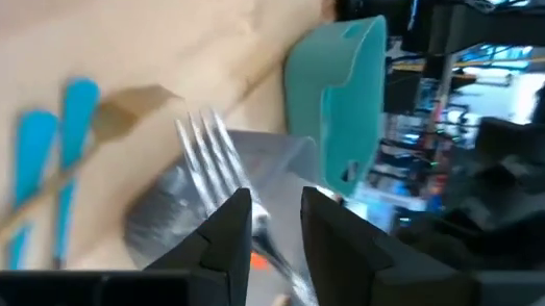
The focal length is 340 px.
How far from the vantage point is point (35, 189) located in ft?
0.530

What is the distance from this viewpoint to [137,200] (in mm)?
225

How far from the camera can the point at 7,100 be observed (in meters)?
0.142

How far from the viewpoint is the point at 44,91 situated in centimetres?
15.5

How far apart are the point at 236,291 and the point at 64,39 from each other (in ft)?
0.518

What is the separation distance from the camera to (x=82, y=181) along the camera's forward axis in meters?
0.185

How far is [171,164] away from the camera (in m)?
0.249

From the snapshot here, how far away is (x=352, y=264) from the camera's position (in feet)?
0.232

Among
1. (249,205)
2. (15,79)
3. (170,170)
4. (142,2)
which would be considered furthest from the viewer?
(170,170)

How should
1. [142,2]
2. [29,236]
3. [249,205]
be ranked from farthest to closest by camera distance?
[142,2] > [29,236] > [249,205]

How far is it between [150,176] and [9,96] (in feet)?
0.342

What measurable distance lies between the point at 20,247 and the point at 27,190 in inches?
1.15

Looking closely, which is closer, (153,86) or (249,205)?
(249,205)

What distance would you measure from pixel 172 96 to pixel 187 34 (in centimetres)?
4.8

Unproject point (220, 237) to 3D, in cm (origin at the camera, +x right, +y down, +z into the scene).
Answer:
(-1.1, 1.8, 7.1)

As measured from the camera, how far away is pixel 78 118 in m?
0.174

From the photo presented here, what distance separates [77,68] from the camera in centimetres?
16.8

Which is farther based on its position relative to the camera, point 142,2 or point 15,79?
point 142,2

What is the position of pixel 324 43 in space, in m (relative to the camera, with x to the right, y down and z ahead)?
(0.054, -0.116, 0.358)

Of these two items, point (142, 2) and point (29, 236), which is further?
point (142, 2)

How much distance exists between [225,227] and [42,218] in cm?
14.5

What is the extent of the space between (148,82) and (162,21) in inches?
1.60

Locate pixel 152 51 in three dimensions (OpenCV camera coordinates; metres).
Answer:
(-0.077, -0.065, 0.209)
